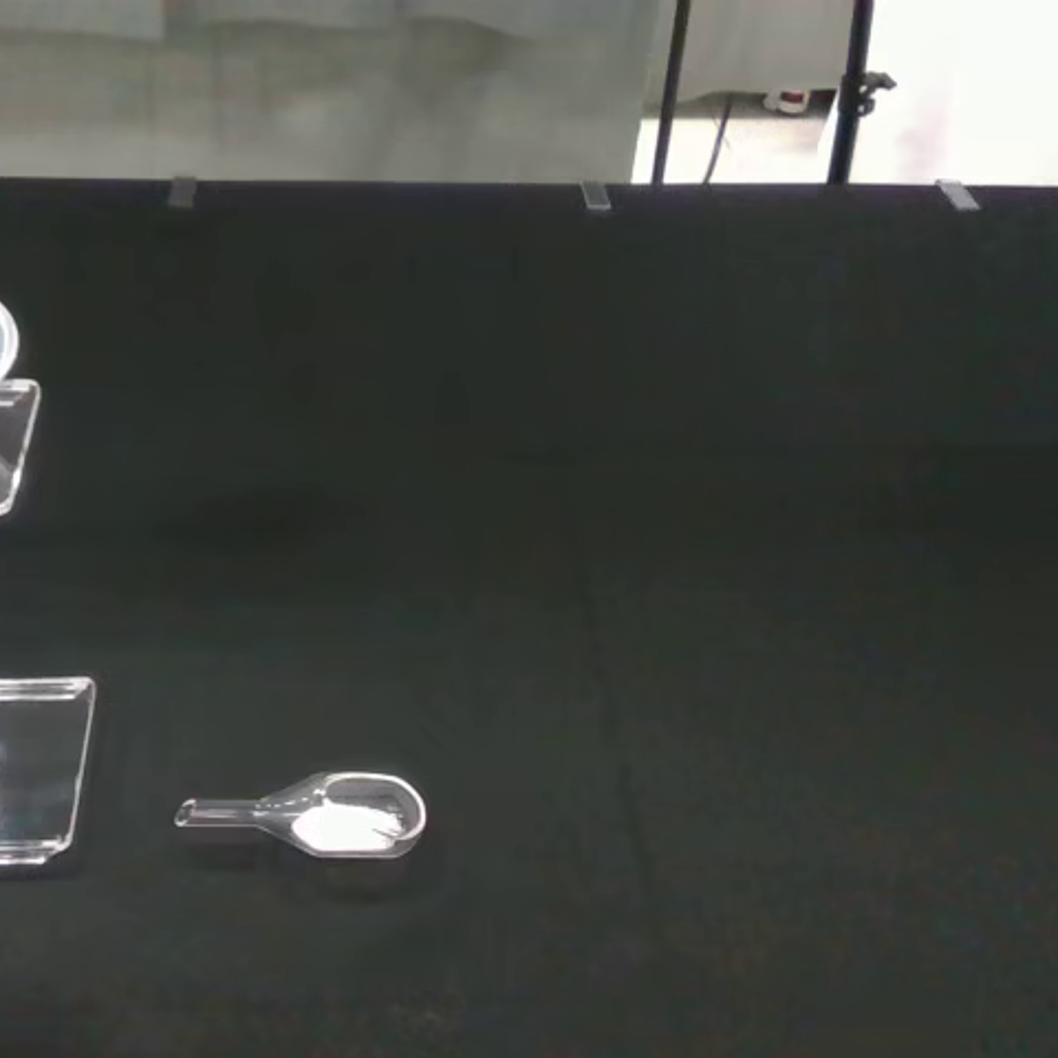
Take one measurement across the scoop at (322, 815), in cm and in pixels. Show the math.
Actual span ≈ 10.7 cm
Edge pixels: (177, 815), (424, 815)
Span in the image = 424 - 177 = 247 px
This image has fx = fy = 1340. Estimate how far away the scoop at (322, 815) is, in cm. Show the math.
Distance from the camera = focal length · actual span / span in the image = 1340 · 10.7 / 247 = 58.0 cm
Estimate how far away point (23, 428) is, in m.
0.491
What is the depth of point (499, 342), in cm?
87.4
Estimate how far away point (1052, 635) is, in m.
0.694
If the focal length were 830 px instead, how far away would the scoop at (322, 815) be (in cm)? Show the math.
Distance from the camera = focal length · actual span / span in the image = 830 · 10.7 / 247 = 36.0 cm
